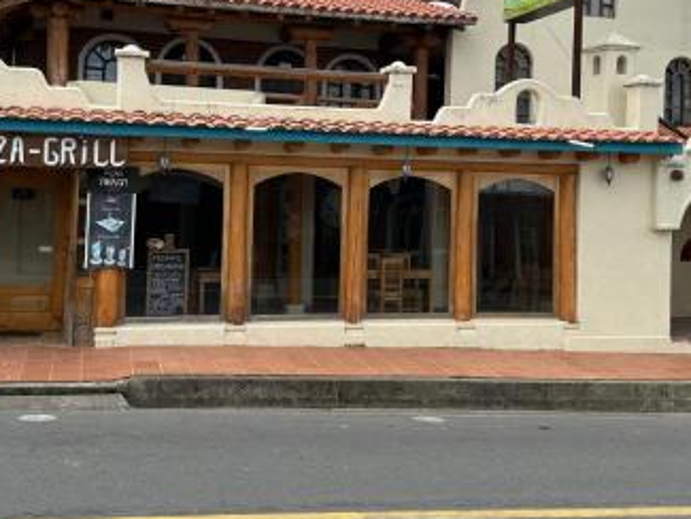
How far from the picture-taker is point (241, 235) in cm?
1476

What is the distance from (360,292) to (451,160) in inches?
89.7

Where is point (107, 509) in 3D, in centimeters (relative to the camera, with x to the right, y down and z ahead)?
(-153, 160, 709)

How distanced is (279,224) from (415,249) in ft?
6.62

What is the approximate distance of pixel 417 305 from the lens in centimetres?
1563

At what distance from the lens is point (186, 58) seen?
17.5m

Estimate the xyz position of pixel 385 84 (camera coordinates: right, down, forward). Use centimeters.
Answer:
(60, -259, 1575)

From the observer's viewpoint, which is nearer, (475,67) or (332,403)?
(332,403)

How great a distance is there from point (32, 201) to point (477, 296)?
6466 mm

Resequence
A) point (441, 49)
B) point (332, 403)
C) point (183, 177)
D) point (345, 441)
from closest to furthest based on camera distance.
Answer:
point (345, 441), point (332, 403), point (183, 177), point (441, 49)

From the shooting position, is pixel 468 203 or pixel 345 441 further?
pixel 468 203

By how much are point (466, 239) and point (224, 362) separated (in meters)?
4.21

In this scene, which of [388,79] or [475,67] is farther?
[475,67]

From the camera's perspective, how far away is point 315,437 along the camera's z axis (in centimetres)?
1000

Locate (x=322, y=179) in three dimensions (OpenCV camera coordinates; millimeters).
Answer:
(-329, -1121, 15101)

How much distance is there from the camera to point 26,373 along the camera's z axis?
40.4 ft

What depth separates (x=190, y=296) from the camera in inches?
581

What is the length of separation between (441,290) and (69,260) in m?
5.27

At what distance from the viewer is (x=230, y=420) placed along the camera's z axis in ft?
35.7

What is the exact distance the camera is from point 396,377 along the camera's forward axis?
12687 mm

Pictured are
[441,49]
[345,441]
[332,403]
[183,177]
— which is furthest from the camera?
[441,49]

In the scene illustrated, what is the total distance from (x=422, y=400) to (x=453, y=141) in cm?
403

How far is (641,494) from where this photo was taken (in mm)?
8052
